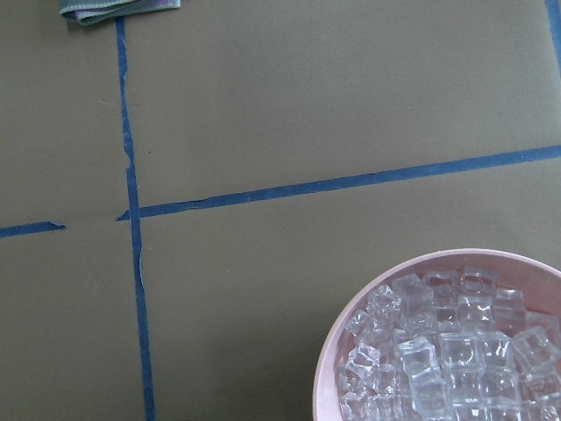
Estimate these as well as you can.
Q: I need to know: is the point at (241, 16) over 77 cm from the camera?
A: No
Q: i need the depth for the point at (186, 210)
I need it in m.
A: Around 0.39 m
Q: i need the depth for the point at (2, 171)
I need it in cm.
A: Around 42 cm
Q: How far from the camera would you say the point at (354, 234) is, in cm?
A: Around 36 cm
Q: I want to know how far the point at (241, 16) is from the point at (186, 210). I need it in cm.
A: Around 20 cm
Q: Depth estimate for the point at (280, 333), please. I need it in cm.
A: Around 37 cm
